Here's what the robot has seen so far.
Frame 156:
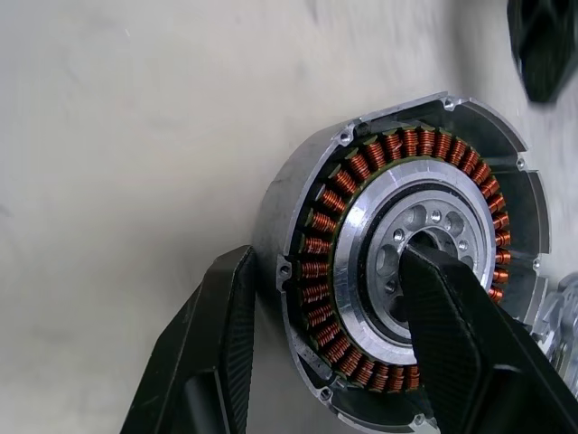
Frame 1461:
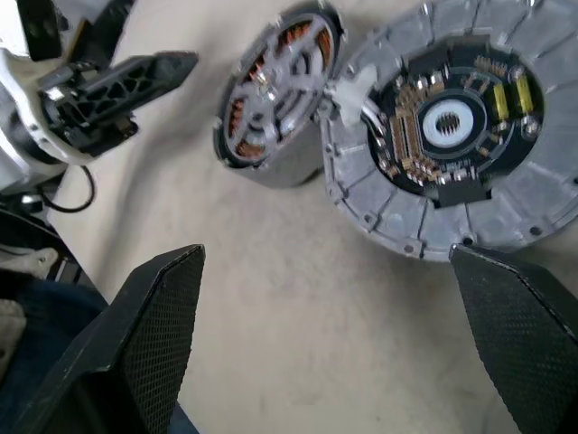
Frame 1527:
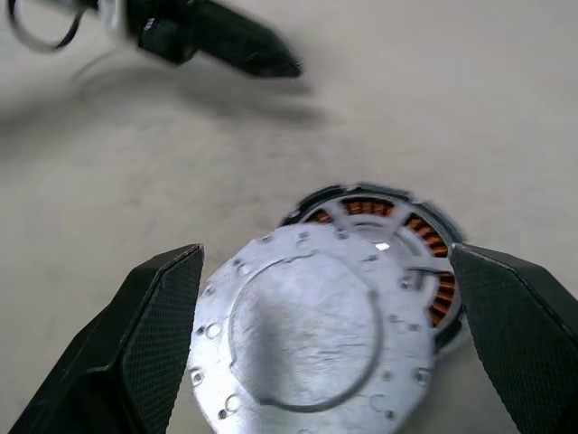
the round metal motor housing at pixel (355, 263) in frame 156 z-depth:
0.10 meters
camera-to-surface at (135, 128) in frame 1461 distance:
0.24 meters
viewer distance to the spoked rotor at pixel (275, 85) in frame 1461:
0.16 meters
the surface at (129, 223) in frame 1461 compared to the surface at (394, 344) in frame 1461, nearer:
the surface at (394, 344) in frame 1461
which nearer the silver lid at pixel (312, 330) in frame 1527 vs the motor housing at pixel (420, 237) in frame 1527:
the silver lid
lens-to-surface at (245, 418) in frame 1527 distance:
0.11 meters
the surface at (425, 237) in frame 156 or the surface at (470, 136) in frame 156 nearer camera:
the surface at (425, 237) in frame 156
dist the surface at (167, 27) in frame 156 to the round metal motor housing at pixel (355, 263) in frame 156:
0.09 meters
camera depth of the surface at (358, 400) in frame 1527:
0.11 meters
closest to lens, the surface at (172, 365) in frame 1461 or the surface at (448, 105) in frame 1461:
the surface at (172, 365) in frame 1461
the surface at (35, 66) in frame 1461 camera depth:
0.23 meters
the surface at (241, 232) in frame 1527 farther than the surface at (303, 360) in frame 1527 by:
0.07 meters
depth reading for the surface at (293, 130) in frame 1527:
0.24 meters
